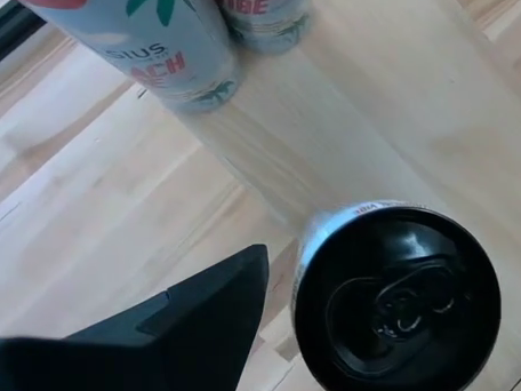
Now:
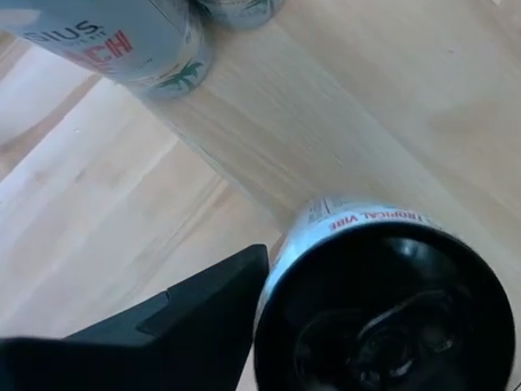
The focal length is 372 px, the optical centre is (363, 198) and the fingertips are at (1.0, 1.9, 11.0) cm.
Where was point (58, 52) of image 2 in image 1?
[125, 67]
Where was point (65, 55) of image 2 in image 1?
[130, 70]
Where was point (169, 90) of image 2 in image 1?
[203, 105]
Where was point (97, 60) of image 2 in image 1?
[154, 75]
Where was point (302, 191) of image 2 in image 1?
[313, 199]
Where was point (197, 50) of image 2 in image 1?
[230, 71]
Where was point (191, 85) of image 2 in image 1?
[221, 100]
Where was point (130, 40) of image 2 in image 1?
[185, 60]
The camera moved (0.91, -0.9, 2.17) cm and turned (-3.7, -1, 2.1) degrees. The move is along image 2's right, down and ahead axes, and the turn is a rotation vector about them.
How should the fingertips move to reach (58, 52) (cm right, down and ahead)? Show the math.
Match in image 1: (125, 67)
Lens distortion: small
With the camera's turn undone = (125, 67) rotated by (3.7, 1, -2.1) degrees = (123, 50)
Shift in x = 123 - 58 = 65 px
Pixels from centre = 123 - 363 = -240 px
Depth = (focal length · move right - pixels from centre · move ahead) / shift = (372 · 0.91 - (-240) · 2.17) / 65 = (338.52 - (-520.8)) / 65 = 859.32 / 65 = 13.2 cm
Right of the camera ≈ -11.0 cm
Down from the camera ≈ -5.3 cm
From the fingertips = (right, down, depth) - fingertips = (-11.0, -5.3, 13.2) - (1.0, 1.9, 11.0) = (-12.0, -7.2, 2.2) cm
Between the fingers? no
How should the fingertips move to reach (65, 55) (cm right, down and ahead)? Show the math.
Match in image 1: (130, 70)
Lens distortion: small
With the camera's turn undone = (130, 70) rotated by (3.7, 1, -2.1) degrees = (129, 53)
Shift in x = 129 - 65 = 64 px
Pixels from centre = 129 - 363 = -234 px
Depth = (focal length · move right - pixels from centre · move ahead) / shift = (372 · 0.91 - (-234) · 2.17) / 64 = (338.52 - (-507.78)) / 64 = 846.3 / 64 = 13.2 cm
Right of the camera ≈ -10.7 cm
Down from the camera ≈ -5.2 cm
From the fingertips = (right, down, depth) - fingertips = (-10.7, -5.2, 13.2) - (1.0, 1.9, 11.0) = (-11.7, -7.1, 2.2) cm
Between the fingers? no
